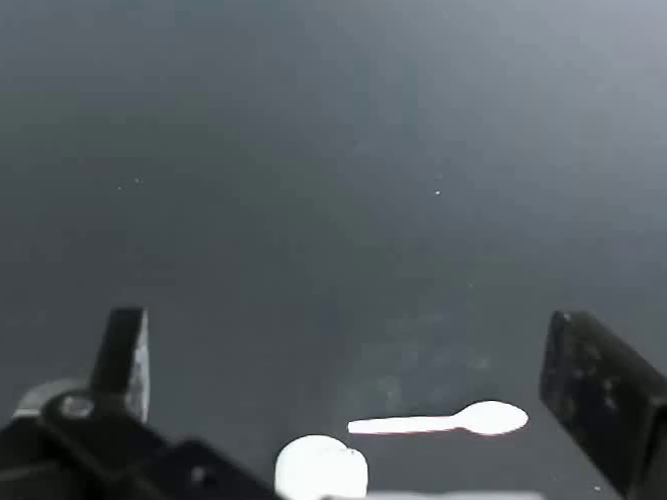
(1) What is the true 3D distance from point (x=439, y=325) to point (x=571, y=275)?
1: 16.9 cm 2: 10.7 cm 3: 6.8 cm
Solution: 2
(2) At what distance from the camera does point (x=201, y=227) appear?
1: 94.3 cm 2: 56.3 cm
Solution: 2
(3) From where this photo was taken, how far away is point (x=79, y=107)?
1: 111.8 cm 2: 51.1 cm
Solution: 2
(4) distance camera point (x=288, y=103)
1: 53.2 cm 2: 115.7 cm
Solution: 1
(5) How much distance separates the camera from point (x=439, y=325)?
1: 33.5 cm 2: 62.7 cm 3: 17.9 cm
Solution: 2
